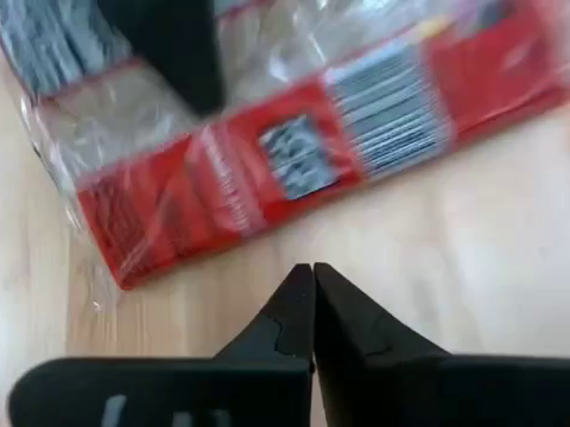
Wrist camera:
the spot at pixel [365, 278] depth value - 12.7 cm.
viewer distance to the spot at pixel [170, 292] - 13.2 cm.
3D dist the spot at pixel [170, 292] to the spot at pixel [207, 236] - 2.5 cm.
